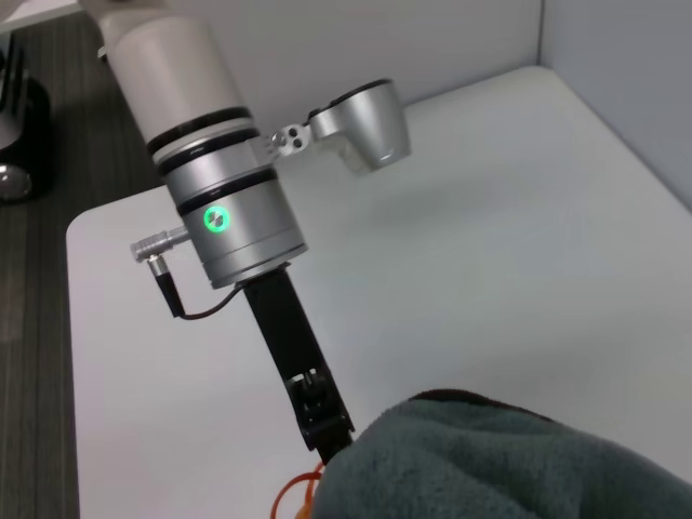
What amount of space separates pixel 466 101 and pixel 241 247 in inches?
15.29

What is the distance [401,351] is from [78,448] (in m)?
0.249

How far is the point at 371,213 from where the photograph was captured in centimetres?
56.3

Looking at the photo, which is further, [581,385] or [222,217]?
[581,385]

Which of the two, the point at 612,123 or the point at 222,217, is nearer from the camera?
the point at 222,217

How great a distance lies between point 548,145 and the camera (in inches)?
22.39

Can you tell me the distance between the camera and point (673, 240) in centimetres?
50.9

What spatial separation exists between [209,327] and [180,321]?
2.6 centimetres

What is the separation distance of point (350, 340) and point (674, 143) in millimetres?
298

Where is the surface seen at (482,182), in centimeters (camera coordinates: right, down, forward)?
(12.9, -5.9, 56.0)

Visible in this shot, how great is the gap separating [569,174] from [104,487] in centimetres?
42.9

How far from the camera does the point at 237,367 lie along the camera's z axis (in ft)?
1.668

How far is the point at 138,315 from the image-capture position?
1.787 feet

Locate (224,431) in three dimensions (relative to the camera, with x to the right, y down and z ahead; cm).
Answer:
(-7.5, 12.9, 48.7)

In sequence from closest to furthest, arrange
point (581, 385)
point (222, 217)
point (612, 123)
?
1. point (222, 217)
2. point (581, 385)
3. point (612, 123)

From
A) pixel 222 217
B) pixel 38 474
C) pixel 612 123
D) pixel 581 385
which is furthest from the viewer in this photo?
pixel 38 474

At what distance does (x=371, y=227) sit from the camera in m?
0.555

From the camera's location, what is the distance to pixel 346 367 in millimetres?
498

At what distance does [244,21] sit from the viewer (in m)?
0.574

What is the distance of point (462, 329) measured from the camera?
499mm

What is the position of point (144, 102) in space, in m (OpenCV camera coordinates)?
(-0.079, -0.065, 0.290)

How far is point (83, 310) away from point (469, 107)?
37.7cm

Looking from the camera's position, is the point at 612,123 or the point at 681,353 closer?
the point at 681,353
